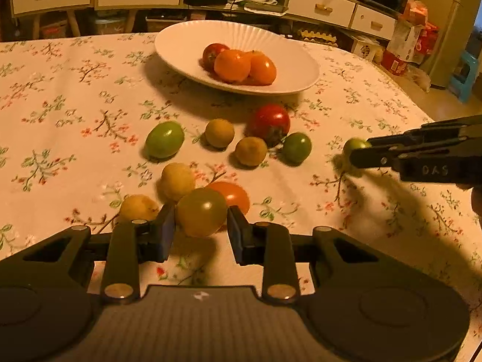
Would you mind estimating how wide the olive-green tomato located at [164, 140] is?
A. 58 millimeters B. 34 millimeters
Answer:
B.
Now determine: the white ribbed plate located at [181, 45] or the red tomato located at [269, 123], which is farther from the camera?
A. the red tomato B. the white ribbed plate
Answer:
B.
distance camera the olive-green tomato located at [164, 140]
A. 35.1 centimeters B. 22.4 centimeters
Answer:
B.
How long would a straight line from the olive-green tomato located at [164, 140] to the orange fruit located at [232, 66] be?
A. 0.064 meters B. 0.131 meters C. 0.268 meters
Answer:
B.
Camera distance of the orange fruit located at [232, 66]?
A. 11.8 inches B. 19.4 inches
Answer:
A.
